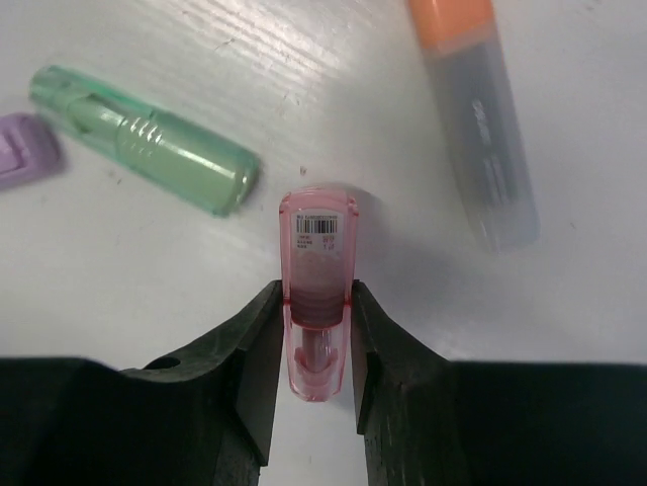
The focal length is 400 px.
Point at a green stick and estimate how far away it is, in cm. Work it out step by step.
Location: (147, 140)
Opposite edges: (32, 82), (249, 191)
Span in pixels = √((249 - 32)² + (191 - 82)²) = 243 px
Actual span ≈ 8.6 cm
Distance from the camera = focal length × actual span / span in pixels = 400 × 8.6 / 243 = 14.2 cm
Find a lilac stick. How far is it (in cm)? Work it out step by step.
Location: (22, 151)
Opposite edges: (30, 114), (30, 181)
Span in pixels = 181 - 114 = 67 px
Actual span ≈ 2.6 cm
Distance from the camera = focal length × actual span / span in pixels = 400 × 2.6 / 67 = 15.5 cm
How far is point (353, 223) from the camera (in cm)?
13.2
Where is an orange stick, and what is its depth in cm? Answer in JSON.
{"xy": [475, 112], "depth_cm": 13.0}
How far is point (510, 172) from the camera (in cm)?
13.7
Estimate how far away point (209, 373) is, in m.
0.064
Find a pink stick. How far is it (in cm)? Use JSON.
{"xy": [320, 238], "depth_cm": 12.7}
